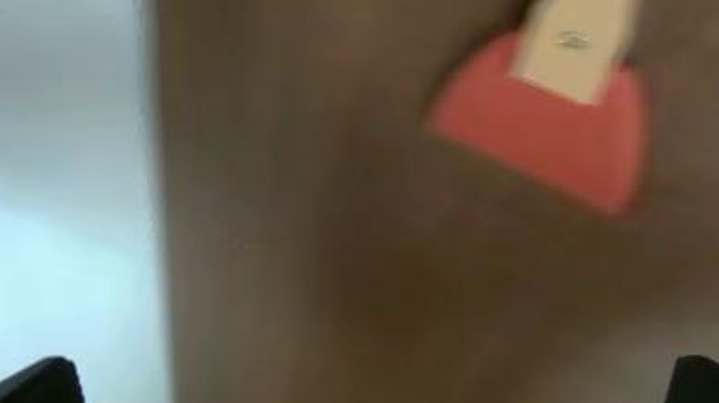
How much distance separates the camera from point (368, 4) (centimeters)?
28.4 cm.
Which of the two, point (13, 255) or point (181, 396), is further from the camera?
Point (181, 396).
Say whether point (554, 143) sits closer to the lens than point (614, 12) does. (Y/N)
N.
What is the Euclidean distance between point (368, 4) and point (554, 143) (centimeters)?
10.9 cm.
